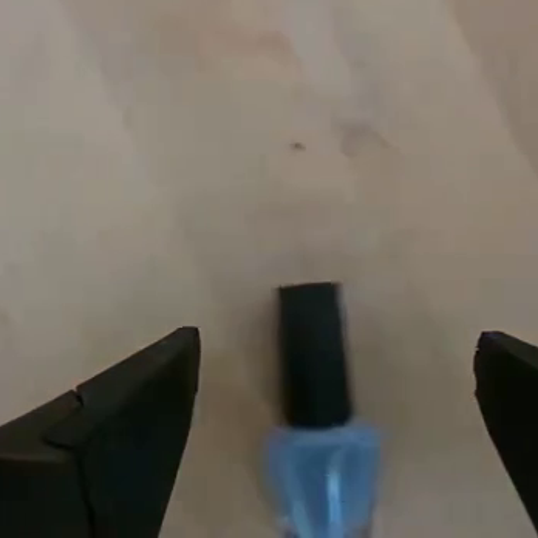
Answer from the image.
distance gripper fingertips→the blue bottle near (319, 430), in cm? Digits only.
2
